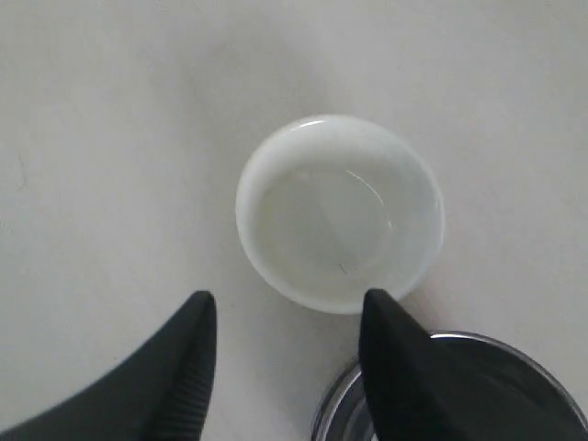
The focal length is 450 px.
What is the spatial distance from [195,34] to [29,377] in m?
0.276

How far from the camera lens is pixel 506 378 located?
0.225 meters

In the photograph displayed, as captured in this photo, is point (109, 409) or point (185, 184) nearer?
point (109, 409)

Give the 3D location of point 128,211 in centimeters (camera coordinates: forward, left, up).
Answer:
(32.2, 11.7, -0.7)

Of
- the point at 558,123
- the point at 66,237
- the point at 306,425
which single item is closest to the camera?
the point at 306,425

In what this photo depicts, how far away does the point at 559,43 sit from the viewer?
385 mm

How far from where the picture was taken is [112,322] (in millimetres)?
298

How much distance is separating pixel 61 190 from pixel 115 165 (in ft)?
0.133

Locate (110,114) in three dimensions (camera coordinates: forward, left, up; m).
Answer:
(0.347, 0.139, 0.066)

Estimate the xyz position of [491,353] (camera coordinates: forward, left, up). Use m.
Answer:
(0.225, -0.098, -0.075)

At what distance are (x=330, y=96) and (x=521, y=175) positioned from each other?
157mm

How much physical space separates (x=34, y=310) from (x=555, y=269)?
35.5 cm

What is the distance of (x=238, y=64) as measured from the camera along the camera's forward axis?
1.202 feet

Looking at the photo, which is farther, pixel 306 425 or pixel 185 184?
pixel 185 184

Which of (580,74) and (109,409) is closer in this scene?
(109,409)

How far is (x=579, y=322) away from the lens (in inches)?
12.23

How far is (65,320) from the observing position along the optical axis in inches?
11.69

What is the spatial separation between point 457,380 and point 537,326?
10.88 inches

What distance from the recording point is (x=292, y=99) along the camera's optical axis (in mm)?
357

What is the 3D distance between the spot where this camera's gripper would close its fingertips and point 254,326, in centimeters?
18.8

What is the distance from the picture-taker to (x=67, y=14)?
1.235 ft

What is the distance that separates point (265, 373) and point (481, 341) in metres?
0.135

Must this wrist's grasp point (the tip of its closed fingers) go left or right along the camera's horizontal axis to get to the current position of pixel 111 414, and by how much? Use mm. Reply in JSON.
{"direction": "left", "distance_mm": 25}

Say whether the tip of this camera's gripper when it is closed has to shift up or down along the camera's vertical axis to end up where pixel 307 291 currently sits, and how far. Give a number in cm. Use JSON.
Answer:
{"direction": "down", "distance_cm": 2.9}

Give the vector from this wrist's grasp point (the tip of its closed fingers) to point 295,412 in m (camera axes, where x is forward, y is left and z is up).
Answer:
(0.164, -0.002, -0.100)

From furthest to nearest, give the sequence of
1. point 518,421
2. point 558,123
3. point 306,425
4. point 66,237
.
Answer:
point 558,123 > point 66,237 > point 306,425 > point 518,421

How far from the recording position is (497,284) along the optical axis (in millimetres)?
317
